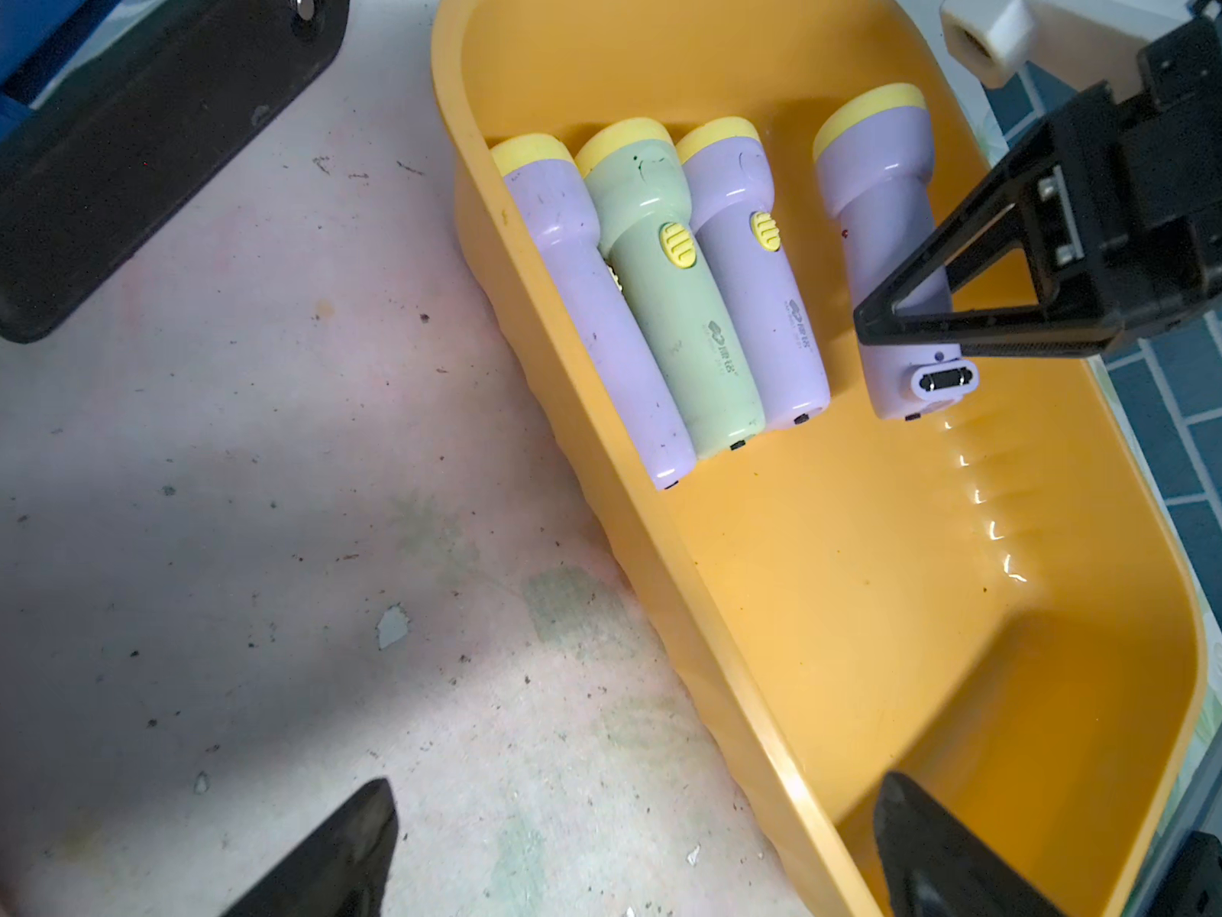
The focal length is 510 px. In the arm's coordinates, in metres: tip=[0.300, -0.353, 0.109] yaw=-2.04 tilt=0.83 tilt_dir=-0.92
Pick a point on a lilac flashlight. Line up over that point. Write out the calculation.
Lilac flashlight: at (882, 215)
Spot straight below the gripper: (515, 713)
Offset right in the picture ≈ 0.132 m
Offset up in the picture ≈ 0.187 m
Picture right, in the arm's axes = (cos(yaw), sin(yaw)) = (cos(-2.04), sin(-2.04)) = (-0.452, -0.892)
Picture up, in the arm's axes = (-sin(yaw), cos(yaw)) = (0.892, -0.452)
Move = offset right * picture right + offset up * picture up = 0.132 * (-0.452, -0.892) + 0.187 * (0.892, -0.452) = (0.107, -0.202) m
Target = tip + move = (0.300, -0.353) + (0.107, -0.202) = (0.407, -0.555) m
Distance to move = sqrt(0.107^2 + (-0.202)^2) = 0.229 m
Lined up before moving (within 0.02 m)? 0.229 >= 0.02, so no
